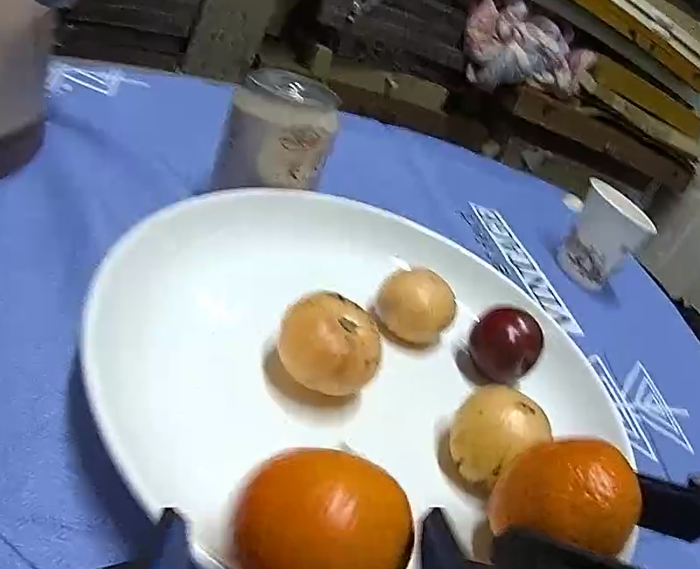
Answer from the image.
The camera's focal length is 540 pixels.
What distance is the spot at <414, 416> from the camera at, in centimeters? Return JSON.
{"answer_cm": 23.7}
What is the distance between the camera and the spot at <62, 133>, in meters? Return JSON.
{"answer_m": 0.349}
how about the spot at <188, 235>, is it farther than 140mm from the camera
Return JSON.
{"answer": true}
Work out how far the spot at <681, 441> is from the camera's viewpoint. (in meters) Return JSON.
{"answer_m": 0.329}
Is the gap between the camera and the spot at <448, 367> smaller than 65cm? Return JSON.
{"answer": true}
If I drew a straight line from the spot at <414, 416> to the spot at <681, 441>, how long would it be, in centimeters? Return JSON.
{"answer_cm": 24.0}
